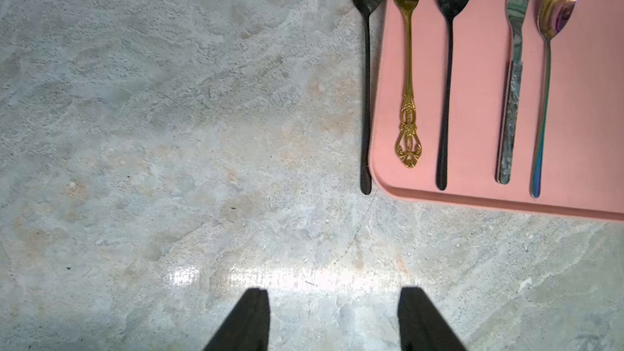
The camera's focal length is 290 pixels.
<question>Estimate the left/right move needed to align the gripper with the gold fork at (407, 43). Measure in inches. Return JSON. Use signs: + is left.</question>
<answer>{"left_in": -2.8}</answer>
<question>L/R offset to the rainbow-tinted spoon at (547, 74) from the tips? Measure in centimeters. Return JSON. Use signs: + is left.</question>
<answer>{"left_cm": -22.7}</answer>
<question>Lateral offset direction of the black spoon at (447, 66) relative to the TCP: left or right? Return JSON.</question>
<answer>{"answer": "right"}</answer>
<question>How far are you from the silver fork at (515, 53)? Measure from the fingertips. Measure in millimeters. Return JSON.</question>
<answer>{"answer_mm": 307}</answer>
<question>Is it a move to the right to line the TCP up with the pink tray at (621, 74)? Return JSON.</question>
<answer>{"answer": true}</answer>
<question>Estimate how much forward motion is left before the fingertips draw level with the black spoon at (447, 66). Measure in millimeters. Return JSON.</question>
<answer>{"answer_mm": 225}</answer>
